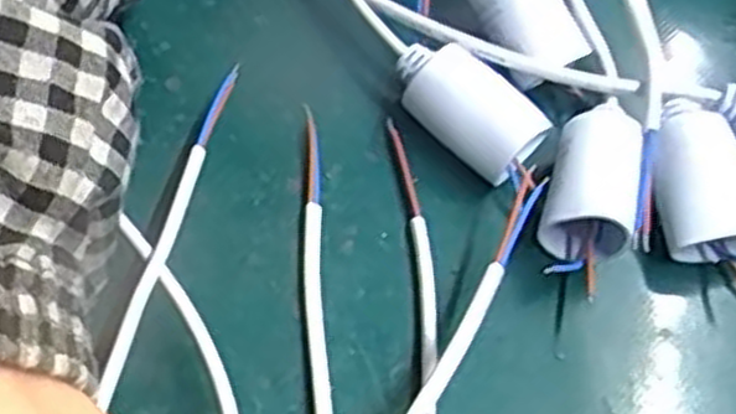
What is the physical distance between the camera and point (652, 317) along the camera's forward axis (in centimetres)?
28.9

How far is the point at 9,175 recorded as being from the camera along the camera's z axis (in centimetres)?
18.7

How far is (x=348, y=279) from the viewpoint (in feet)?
0.932

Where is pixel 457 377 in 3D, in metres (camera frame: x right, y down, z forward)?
(0.025, 0.049, 0.269)

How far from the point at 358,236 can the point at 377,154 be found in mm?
32

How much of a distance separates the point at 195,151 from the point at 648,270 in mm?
145

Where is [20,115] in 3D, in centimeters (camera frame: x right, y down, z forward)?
(-7.3, -1.9, 18.8)

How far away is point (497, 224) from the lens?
0.303 metres

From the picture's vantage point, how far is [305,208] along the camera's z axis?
29.2cm

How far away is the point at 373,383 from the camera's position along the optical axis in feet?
0.877

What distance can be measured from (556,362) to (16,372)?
0.528 feet

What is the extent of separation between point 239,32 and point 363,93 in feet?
0.163

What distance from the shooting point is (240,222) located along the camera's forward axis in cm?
29.2

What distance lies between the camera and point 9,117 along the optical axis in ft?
0.613

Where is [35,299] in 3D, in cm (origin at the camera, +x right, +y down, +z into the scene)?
(-6.9, 1.9, 18.5)

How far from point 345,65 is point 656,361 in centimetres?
14.8

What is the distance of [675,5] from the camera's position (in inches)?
15.41

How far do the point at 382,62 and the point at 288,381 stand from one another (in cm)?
13.8
